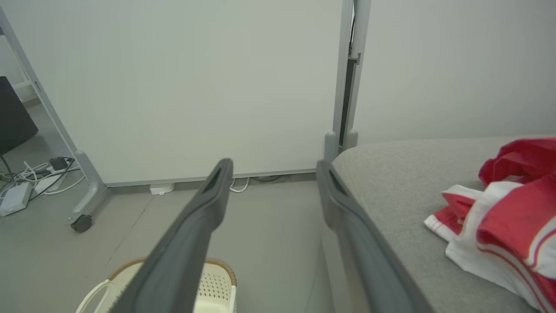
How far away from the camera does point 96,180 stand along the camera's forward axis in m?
0.841

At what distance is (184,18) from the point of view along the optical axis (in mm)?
567

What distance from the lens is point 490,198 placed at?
21.1 centimetres

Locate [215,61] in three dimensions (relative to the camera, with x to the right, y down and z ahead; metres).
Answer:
(-0.180, -0.282, 0.631)

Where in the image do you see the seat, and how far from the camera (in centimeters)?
[404,182], 34.8 centimeters

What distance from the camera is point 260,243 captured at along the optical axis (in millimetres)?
679

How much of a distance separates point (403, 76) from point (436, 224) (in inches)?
22.28

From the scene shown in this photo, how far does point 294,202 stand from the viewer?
0.817 metres

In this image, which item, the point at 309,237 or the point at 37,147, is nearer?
the point at 309,237

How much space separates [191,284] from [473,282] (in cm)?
29.1

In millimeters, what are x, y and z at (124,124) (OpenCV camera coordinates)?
(-529, -110, 729)

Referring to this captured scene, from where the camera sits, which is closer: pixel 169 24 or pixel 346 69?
pixel 169 24

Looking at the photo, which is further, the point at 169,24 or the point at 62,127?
the point at 62,127

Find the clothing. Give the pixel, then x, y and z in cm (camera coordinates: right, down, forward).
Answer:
(508, 217), at (21.9, 5.8, 18.7)

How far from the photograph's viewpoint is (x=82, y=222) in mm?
746

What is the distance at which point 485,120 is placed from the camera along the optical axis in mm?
742

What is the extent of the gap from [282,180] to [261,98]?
385 millimetres

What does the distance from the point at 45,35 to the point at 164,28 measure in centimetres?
36.0

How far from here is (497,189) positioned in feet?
0.693
